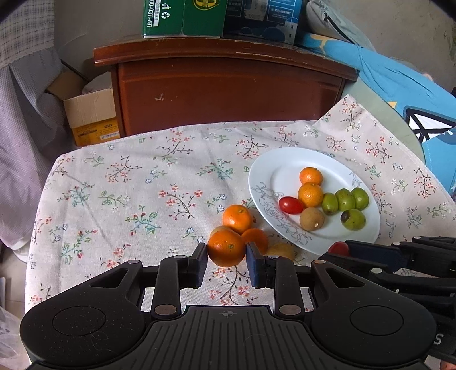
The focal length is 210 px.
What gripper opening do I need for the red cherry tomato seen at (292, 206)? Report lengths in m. 0.020 metres
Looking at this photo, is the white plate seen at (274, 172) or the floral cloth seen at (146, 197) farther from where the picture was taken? the white plate
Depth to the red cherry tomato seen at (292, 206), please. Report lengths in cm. 24.2 centimetres
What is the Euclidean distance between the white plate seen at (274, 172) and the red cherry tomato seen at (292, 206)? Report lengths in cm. 7.4 centimetres
